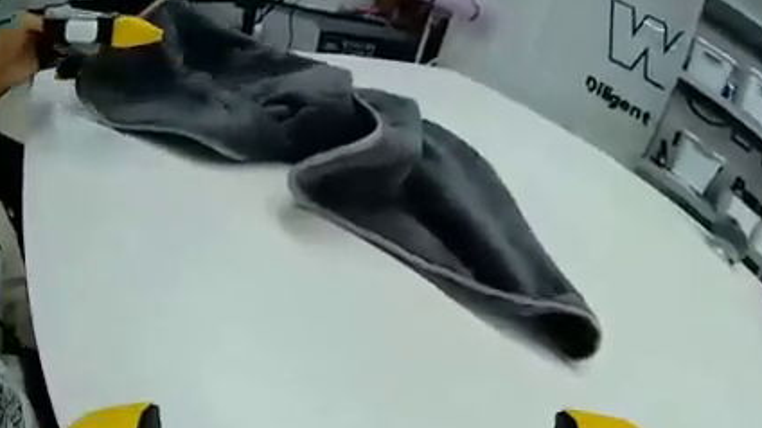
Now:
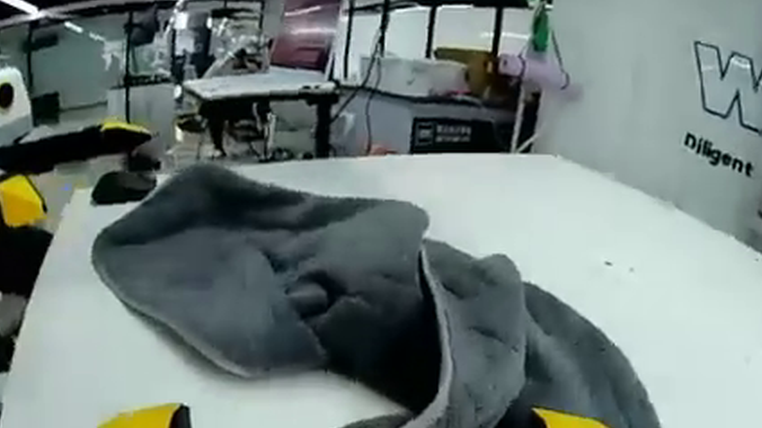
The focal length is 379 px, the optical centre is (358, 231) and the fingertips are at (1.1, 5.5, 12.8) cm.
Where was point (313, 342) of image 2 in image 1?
[283, 136]
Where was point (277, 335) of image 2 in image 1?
[259, 130]
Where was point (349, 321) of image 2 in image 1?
[309, 121]
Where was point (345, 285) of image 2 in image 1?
[304, 100]
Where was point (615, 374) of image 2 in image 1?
[484, 172]
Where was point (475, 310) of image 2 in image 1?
[389, 116]
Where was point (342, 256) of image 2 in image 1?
[297, 87]
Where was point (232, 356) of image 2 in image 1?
[227, 143]
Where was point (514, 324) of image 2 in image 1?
[415, 123]
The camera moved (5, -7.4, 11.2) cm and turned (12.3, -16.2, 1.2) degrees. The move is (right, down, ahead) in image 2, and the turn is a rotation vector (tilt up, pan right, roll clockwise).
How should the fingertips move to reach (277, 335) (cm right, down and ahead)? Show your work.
In image 1: (259, 130)
Lens distortion: too large to triangulate
Depth: about 20.7 cm
Right of the camera: about -4.6 cm
Down from the camera: about 5.9 cm
From the fingertips = (right, down, depth) - fingertips = (-4.6, 5.9, 20.7) - (1.1, 5.5, 12.8) = (-5.7, 0.4, 7.9) cm
Would closing now pinch that exact spot? no
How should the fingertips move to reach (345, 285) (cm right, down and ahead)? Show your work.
In image 1: (304, 100)
Lens distortion: too large to triangulate
Depth: about 21.2 cm
Right of the camera = (x - centre x) * depth / focal length = (345 - 358) * 21.2 / 379 = -0.7 cm
Down from the camera = (y - centre y) * depth / focal length = (285 - 231) * 21.2 / 379 = 3.0 cm
From the fingertips = (right, down, depth) - fingertips = (-0.7, 3.0, 21.2) - (1.1, 5.5, 12.8) = (-1.8, -2.5, 8.4) cm
Would closing now pinch that exact spot? no
